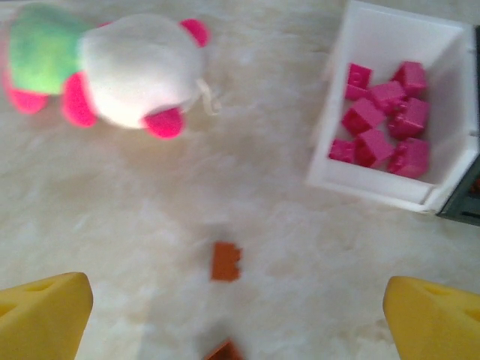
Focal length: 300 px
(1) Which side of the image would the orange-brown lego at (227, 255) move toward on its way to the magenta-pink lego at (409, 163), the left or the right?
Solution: Right.
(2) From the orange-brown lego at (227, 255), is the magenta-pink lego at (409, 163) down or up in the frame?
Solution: Up.
